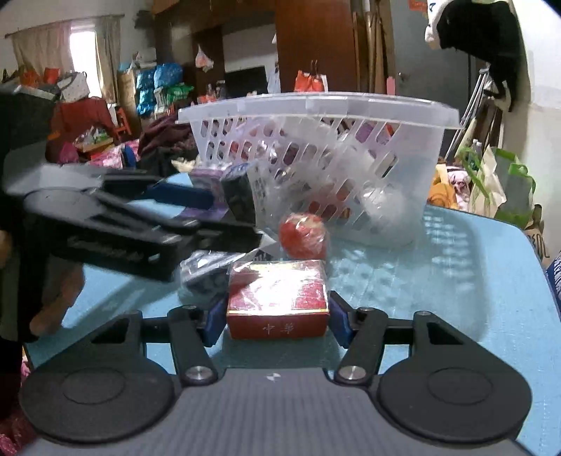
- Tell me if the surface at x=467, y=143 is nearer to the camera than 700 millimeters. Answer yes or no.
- No
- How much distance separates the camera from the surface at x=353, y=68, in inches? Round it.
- Approximately 76 inches
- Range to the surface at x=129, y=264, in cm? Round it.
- Approximately 10 centimeters
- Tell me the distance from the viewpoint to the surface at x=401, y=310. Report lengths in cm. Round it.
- Approximately 17 centimeters
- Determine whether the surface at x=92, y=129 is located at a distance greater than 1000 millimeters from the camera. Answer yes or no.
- Yes
